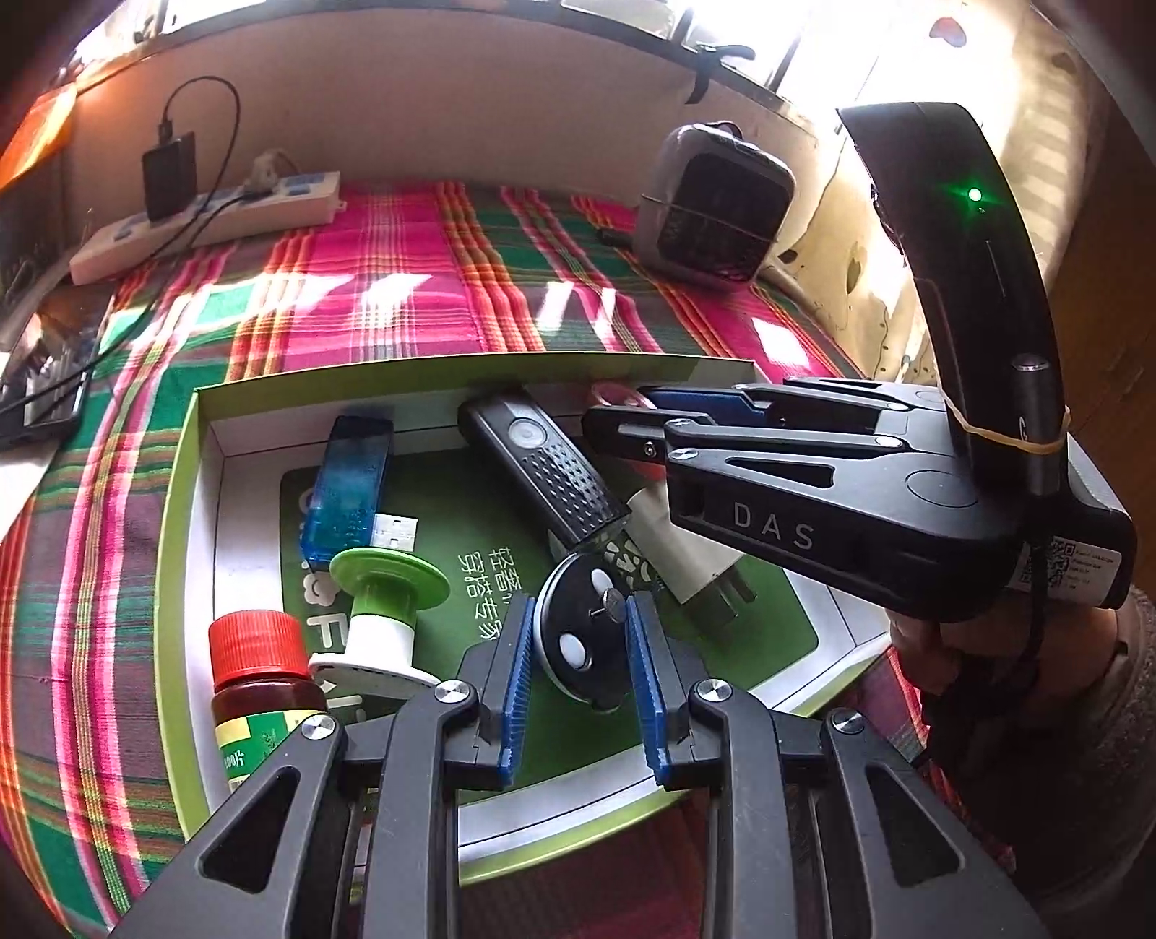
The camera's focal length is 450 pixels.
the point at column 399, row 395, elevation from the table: 22 mm
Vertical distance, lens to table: 131 mm
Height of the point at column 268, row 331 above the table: 0 mm
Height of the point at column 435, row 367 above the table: 32 mm
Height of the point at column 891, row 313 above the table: 48 mm
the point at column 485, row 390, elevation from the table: 22 mm
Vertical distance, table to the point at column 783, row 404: 57 mm
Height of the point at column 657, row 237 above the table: 32 mm
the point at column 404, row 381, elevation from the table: 27 mm
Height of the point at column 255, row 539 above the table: 0 mm
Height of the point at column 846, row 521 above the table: 87 mm
